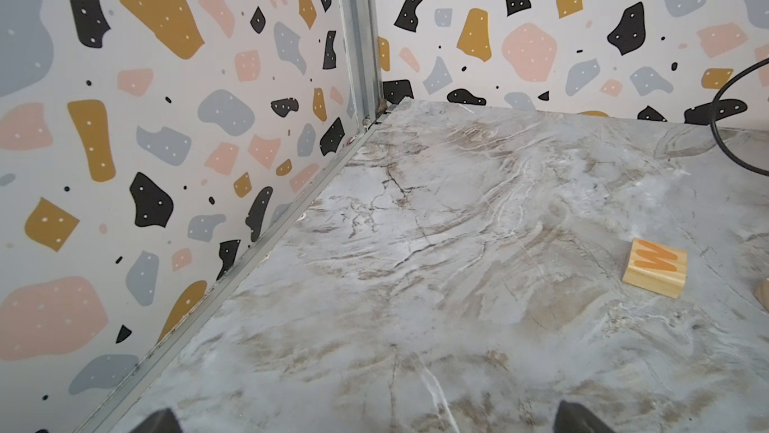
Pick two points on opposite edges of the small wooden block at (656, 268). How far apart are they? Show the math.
True size ≈ 3.0 cm
Opposite edges: (651, 290), (663, 246)
Apparent size = √((663 − 651)² + (290 − 246)²) = 46 px
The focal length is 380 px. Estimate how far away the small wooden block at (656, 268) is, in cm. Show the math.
Depth = focal length × true size ÷ apparent size = 380 × 3.0 ÷ 46 = 24.8 cm
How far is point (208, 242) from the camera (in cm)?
34.2
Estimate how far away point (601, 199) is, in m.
0.308
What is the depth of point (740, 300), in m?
0.227
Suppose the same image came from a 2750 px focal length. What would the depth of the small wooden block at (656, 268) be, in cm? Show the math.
Depth = focal length × true size ÷ apparent size = 2750 × 3.0 ÷ 46 = 179.3 cm
